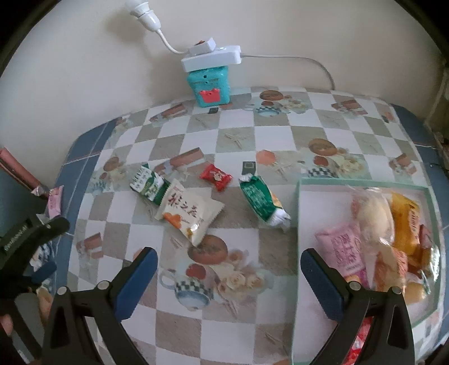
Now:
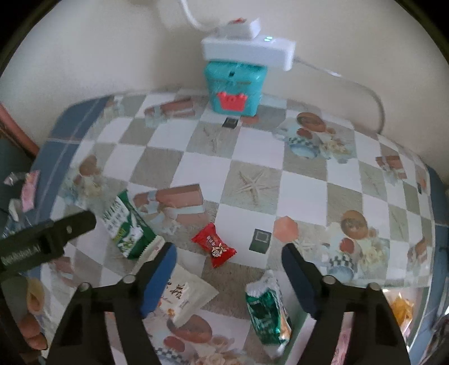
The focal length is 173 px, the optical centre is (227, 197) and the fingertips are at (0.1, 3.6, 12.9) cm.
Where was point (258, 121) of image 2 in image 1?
[232, 105]
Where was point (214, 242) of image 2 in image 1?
[215, 171]
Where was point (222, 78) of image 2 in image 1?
[200, 80]
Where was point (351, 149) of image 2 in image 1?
[307, 104]
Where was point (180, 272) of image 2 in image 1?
[193, 197]
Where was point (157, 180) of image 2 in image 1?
[169, 154]
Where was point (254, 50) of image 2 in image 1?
[214, 57]
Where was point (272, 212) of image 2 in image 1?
[252, 149]
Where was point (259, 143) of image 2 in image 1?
[235, 116]
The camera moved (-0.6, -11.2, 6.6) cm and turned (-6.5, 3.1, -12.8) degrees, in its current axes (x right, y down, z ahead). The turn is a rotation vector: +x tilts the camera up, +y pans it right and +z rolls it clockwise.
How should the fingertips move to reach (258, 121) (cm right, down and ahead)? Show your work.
Same point in image 1: (232, 105)
Lens distortion: too large to triangulate
Estimated depth ≈ 24.2 cm
Right of the camera ≈ 4.7 cm
Down from the camera ≈ -11.5 cm
From the fingertips = (right, down, depth) − fingertips = (4.7, -11.5, 24.2) − (0.1, 3.6, 12.9) = (4.6, -15.1, 11.3) cm
Is that point where the fingertips would close? no
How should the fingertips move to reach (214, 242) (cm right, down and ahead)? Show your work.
Same point in image 1: (215, 171)
Lens distortion: small
With the camera's turn undone = (215, 171) rotated by (6.5, -3.1, 12.8) degrees = (214, 147)
Parallax in y = 147 − 242 = -95 px
Pixels from centre = 147 − 197 = -50 px
Depth = (focal length × move down − pixels from centre × move ahead) / parallax = (173 × (-11.2) − (-50) × 6.6) / (-95) = (-1937.6 − (-330)) / (-95) = -1607.6 / (-95) = 16.9 cm
Right of the camera = (x − centre x) × depth / focal length = (214 − 227) × 16.9 / 173 = -1.3 cm
Down from the camera = (y − centre y) × depth / focal length = (242 − 197) × 16.9 / 173 = 4.4 cm
From the fingertips = (right, down, depth) − fingertips = (-1.3, 4.4, 16.9) − (0.1, 3.6, 12.9) = (-1.4, 0.8, 4.0) cm
Is that point where the fingertips would close? no
